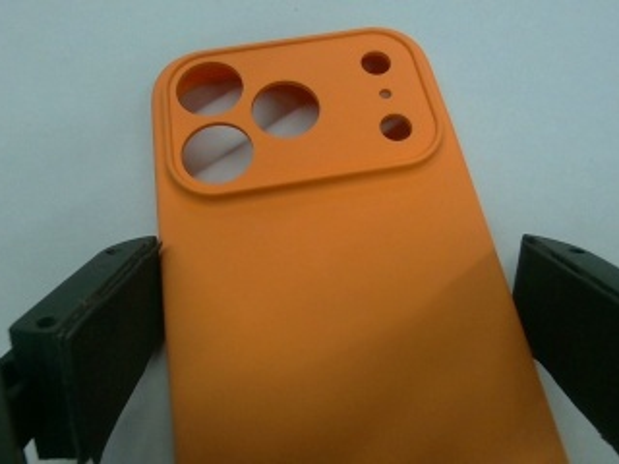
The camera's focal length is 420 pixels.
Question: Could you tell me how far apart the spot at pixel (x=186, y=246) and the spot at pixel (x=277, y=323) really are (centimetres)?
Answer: 2.5 centimetres

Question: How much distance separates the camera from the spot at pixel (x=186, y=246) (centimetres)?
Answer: 8.6 centimetres

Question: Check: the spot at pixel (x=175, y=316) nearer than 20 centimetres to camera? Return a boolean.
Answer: True

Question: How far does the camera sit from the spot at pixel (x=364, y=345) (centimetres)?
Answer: 8.1 centimetres

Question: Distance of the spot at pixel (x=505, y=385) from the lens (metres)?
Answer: 0.081 metres

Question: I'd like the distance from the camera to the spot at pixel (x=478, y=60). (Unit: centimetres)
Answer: 12.9 centimetres

